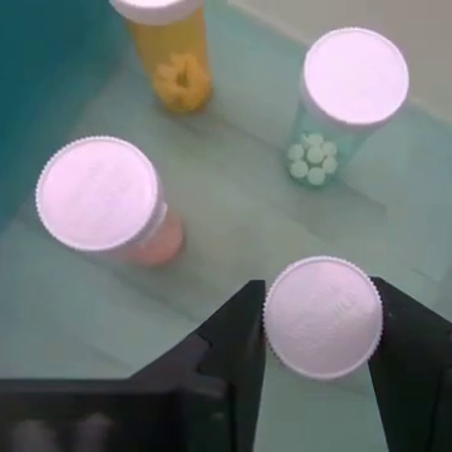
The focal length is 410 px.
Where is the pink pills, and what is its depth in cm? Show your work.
Location: (101, 197)
Opposite edges: (101, 251), (126, 142)
Size in pixels = √((126 − 101)² + (251 − 142)²) = 112 px
True size ≈ 2.6 cm
Depth = focal length × true size ÷ size in pixels = 410 × 2.6 ÷ 112 = 9.5 cm
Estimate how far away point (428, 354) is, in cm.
6.7
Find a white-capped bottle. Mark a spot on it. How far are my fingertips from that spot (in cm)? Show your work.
Where the fingertips would meet: at (311, 296), depth ≈ 10.9 cm
White-capped bottle: at (323, 318), depth ≈ 8.8 cm
Forward = object depth − fingertip depth = 8.8 − 10.9 = -2.1 cm
Right of the fingertips ≈ 0.1 cm
Down from the fingertips ≈ 0.1 cm
Distance = √(forward² + right² + down²) = √((-2.1)² + 0.1² + 0.1²) = 2.1 cm
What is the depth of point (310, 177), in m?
0.159
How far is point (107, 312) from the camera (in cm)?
14.8
